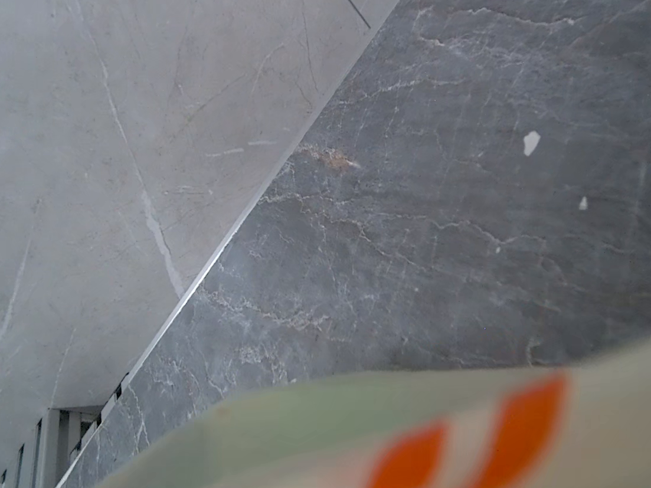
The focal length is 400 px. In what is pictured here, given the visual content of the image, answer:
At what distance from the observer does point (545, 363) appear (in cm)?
12.4

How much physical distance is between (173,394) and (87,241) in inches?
5.96

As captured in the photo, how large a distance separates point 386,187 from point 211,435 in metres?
0.14

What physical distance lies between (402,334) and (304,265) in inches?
2.99

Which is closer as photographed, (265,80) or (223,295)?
(223,295)

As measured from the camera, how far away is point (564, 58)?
0.16 metres

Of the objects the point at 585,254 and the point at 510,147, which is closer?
the point at 585,254

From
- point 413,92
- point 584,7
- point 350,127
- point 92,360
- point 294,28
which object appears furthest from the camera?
point 92,360

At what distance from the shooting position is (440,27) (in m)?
0.22

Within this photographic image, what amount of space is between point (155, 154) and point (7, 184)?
0.10m

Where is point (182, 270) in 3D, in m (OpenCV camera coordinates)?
(-0.133, 0.022, 0.385)

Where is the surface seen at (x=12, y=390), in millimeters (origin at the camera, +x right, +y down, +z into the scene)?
(-271, 118, 373)

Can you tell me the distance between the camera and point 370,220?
20.0 cm

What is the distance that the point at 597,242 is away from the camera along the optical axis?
0.12 meters

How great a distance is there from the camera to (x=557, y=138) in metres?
0.15

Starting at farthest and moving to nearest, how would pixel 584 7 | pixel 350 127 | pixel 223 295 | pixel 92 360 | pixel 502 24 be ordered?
pixel 92 360
pixel 223 295
pixel 350 127
pixel 502 24
pixel 584 7

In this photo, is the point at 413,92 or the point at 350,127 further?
the point at 350,127

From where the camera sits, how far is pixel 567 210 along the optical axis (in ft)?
0.44

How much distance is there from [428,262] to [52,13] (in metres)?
0.28

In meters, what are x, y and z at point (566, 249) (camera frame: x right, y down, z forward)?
(0.083, 0.002, 0.131)

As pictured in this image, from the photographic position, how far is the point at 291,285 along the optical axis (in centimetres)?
22.4

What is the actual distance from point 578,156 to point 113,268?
35.4cm

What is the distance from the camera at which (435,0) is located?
0.23m
